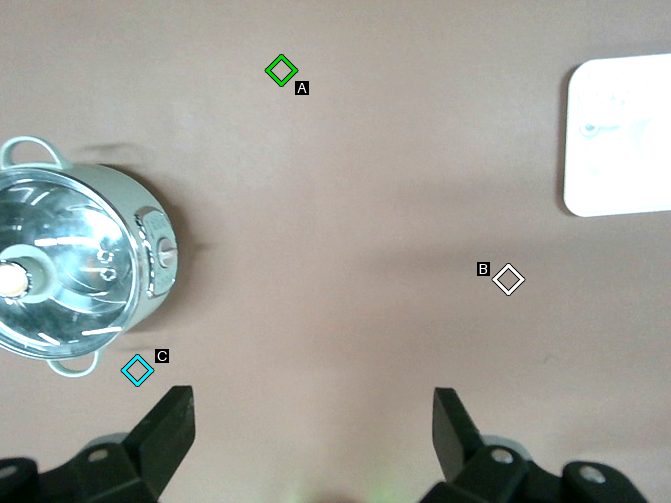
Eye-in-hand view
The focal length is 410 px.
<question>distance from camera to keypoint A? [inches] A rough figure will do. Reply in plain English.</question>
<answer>It's about 23 inches away.</answer>
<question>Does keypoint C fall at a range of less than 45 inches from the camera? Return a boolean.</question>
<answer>true</answer>
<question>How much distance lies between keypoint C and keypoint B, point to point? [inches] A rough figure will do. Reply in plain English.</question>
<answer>Just about 25 inches.</answer>
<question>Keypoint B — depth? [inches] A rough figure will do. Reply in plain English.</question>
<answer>25 inches, roughly.</answer>
